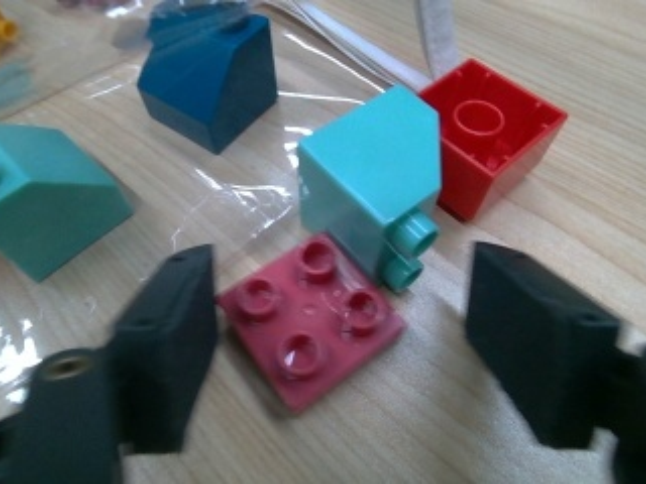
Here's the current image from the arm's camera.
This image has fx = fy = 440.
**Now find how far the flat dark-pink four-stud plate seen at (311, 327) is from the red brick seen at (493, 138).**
0.065 meters

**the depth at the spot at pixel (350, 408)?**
0.097 meters

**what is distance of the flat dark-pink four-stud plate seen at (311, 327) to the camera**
0.096 meters

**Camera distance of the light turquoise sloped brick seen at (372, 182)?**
0.090 meters

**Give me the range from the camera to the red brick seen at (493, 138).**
0.111 meters

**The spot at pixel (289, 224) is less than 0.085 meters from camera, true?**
no

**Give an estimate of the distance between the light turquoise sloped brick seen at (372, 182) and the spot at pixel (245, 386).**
0.054 meters

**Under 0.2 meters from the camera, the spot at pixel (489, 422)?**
yes

